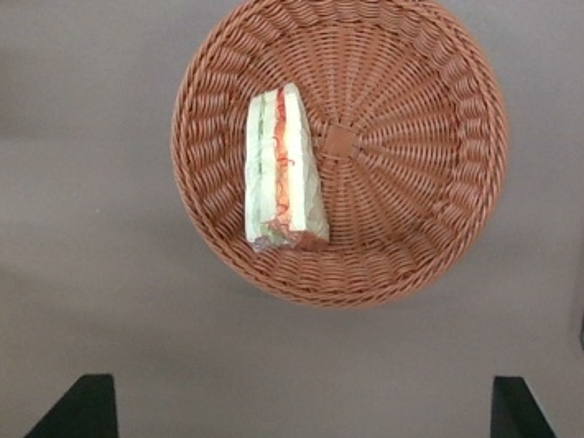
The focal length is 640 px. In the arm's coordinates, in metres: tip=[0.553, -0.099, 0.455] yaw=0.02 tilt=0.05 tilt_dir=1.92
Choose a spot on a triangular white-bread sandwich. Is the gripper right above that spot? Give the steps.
Triangular white-bread sandwich: pixel (283, 193)
Going straight down, the gripper lands at: (348, 182)
Gap right in the picture: about -0.049 m
Gap up in the picture: about 0.003 m
Picture right, in the arm's axes = (cos(yaw), sin(yaw)) = (cos(0.02), sin(0.02)) = (1.000, 0.020)
Picture up, in the arm's axes = (-sin(yaw), cos(yaw)) = (-0.020, 1.000)
Move = gap right * picture right + gap up * picture up = -0.049 * (1.000, 0.020) + 0.003 * (-0.020, 1.000) = (-0.049, 0.002) m
Goal = tip + move = (0.553, -0.099) + (-0.049, 0.002) = (0.504, -0.097) m
Distance to move = sqrt((-0.049)^2 + 0.002^2) = 0.049 m
Lined up (within 0.02 m)? 0.049 >= 0.02, so no
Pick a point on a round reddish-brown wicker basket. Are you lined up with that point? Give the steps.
Round reddish-brown wicker basket: pixel (402, 94)
Going straight down, the gripper lands at: (348, 182)
Gap right in the picture: about 0.050 m
Gap up in the picture: about 0.080 m
Picture right, in the arm's axes = (cos(yaw), sin(yaw)) = (cos(0.02), sin(0.02)) = (1.000, 0.020)
Picture up, in the arm's axes = (-sin(yaw), cos(yaw)) = (-0.020, 1.000)
Move = gap right * picture right + gap up * picture up = 0.050 * (1.000, 0.020) + 0.080 * (-0.020, 1.000) = (0.048, 0.081) m
Goal = tip + move = (0.553, -0.099) + (0.048, 0.081) = (0.601, -0.018) m
Distance to move = sqrt(0.048^2 + 0.081^2) = 0.094 m
Lined up (within 0.02 m)? 0.094 >= 0.02, so no
